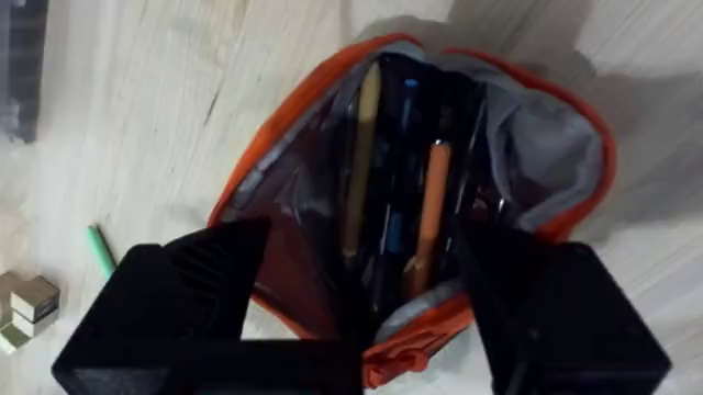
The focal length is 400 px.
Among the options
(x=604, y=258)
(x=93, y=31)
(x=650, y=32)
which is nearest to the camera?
(x=650, y=32)

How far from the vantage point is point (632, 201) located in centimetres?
21.3

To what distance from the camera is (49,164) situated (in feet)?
1.168

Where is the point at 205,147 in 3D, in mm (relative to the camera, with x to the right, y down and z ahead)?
(-109, -32, 290)

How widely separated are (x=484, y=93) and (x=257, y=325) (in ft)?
0.913

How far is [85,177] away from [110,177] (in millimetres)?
30

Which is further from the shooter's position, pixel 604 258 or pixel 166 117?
pixel 166 117

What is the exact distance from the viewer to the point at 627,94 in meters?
0.193

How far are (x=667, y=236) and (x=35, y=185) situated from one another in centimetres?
49.6

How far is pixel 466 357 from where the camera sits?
0.298 m

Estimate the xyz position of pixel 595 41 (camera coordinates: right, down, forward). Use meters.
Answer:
(0.112, -0.071, 0.187)

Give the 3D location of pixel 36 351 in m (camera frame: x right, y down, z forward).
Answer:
(-0.427, 0.214, 0.535)

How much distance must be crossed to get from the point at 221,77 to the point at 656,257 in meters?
0.279

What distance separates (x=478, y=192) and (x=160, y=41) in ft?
0.731

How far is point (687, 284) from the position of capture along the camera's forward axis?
8.77 inches

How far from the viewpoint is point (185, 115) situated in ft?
0.931

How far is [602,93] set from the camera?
7.71 inches

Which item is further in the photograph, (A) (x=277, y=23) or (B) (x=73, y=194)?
(B) (x=73, y=194)

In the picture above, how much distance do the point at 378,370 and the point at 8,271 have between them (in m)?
0.483

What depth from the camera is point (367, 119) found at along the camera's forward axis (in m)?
0.221

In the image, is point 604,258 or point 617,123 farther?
point 604,258

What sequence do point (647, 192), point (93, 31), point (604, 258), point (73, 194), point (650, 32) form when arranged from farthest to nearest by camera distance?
1. point (73, 194)
2. point (93, 31)
3. point (604, 258)
4. point (647, 192)
5. point (650, 32)

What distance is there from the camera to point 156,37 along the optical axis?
26.3 cm
